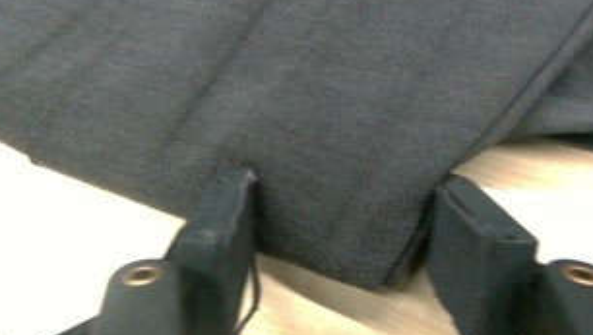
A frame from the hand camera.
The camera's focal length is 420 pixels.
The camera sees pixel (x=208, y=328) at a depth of 7.3cm.
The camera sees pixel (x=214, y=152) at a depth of 11.4cm.
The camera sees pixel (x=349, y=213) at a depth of 10.0cm.
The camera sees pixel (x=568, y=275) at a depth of 6.4cm.
